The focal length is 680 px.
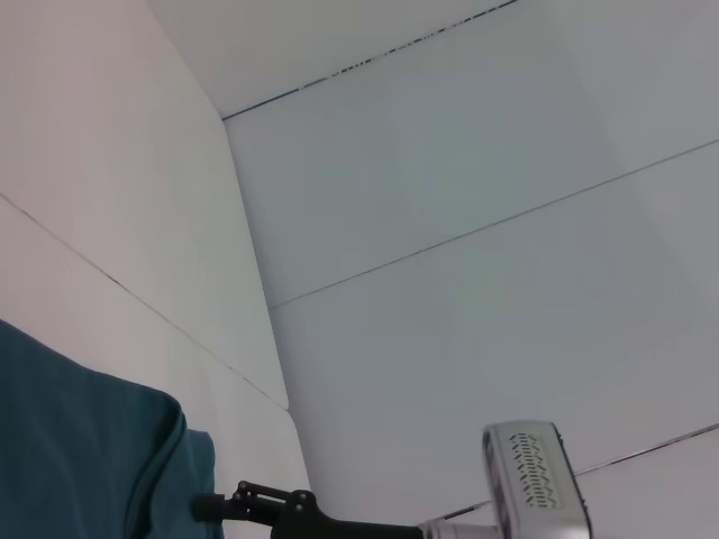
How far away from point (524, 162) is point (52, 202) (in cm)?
72.5

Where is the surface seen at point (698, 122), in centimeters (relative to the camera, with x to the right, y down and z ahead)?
(49.6, -21.8, 99.2)

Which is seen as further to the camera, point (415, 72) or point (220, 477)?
point (415, 72)

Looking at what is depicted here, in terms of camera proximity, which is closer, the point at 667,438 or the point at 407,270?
the point at 667,438

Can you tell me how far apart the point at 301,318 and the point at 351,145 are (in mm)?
306

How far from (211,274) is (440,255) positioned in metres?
0.360

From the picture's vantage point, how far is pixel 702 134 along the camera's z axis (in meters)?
0.985

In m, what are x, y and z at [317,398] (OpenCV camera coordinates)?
(-0.051, 0.181, 1.004)

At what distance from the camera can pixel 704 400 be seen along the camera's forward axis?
0.860m

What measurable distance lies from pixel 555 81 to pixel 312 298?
0.509m

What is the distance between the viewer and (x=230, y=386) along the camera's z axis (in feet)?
2.509

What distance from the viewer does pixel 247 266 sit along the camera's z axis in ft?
3.406

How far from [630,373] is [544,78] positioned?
48.1 centimetres

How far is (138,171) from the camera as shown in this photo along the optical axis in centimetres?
72.7

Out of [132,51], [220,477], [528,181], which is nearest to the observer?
[220,477]

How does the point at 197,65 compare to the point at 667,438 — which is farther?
the point at 197,65

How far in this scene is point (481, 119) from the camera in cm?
109.2

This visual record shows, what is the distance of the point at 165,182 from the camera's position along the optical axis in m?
0.796

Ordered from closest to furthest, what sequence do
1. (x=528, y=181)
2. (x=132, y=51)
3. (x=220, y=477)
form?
(x=220, y=477)
(x=132, y=51)
(x=528, y=181)

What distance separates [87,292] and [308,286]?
56.8 centimetres

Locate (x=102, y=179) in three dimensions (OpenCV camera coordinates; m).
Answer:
(-0.227, -0.087, 0.627)

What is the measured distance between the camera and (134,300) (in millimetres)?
599

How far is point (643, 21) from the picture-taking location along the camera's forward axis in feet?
3.516
